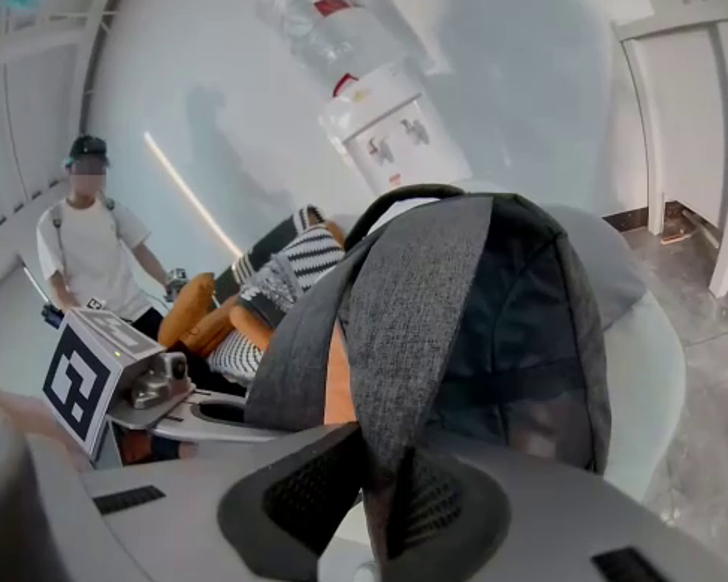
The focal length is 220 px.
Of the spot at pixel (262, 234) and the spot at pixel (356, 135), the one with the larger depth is the spot at pixel (262, 234).
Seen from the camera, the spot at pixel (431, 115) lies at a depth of 47.1 cm.
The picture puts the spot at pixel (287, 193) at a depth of 106.2 cm.
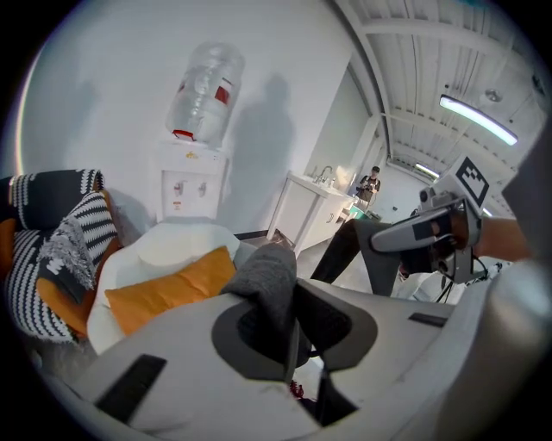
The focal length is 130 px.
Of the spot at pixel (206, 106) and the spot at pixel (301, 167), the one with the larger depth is the spot at pixel (301, 167).
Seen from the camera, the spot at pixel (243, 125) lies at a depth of 75.5 cm.
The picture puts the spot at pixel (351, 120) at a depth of 168.8 cm.
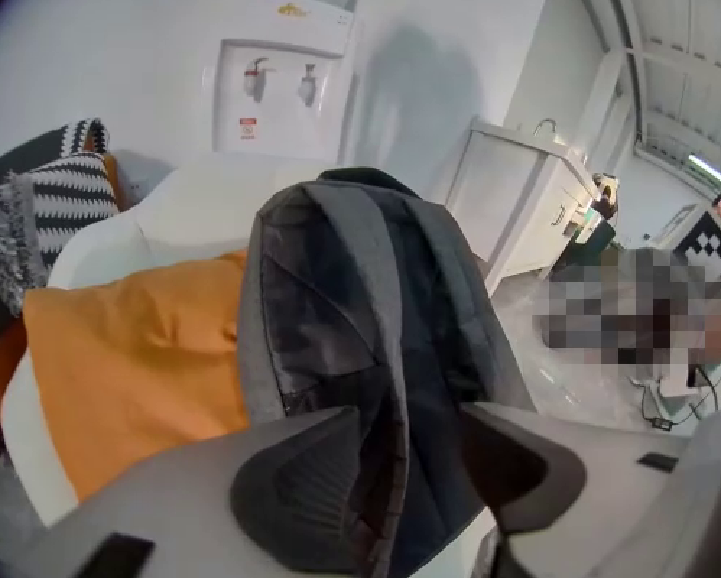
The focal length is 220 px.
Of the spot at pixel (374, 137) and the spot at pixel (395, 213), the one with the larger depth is the spot at pixel (374, 137).
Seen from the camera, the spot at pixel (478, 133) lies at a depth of 82.5 cm.
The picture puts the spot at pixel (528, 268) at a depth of 103.9 cm.
